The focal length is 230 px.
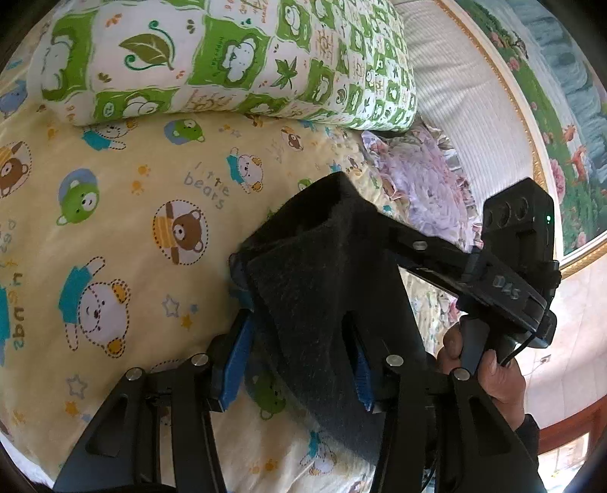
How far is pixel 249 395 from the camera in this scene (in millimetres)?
93

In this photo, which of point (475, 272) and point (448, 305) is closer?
point (475, 272)

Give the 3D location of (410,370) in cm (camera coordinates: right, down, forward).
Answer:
(3.9, 4.0, 6.8)

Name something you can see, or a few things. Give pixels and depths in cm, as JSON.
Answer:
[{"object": "bed", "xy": [125, 235], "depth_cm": 7.8}, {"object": "green-checked pillow", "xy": [235, 61], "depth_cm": 8.7}]

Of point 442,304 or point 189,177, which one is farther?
point 442,304

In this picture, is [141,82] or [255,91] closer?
[141,82]

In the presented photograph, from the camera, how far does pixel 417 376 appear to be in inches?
2.52

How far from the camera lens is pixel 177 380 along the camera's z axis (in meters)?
0.06

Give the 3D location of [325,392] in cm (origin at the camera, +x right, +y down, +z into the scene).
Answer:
(1.2, 6.3, 9.3)

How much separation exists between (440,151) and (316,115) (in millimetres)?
405

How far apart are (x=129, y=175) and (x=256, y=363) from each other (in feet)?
0.36

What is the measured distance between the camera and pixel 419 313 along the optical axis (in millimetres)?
311

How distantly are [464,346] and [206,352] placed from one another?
16.6 centimetres

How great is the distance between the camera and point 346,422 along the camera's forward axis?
0.10 meters

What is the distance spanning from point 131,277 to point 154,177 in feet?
0.17

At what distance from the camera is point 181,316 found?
0.09 m

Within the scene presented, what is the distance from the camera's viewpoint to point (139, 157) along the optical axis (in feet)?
0.30

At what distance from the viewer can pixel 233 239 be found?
0.395 ft
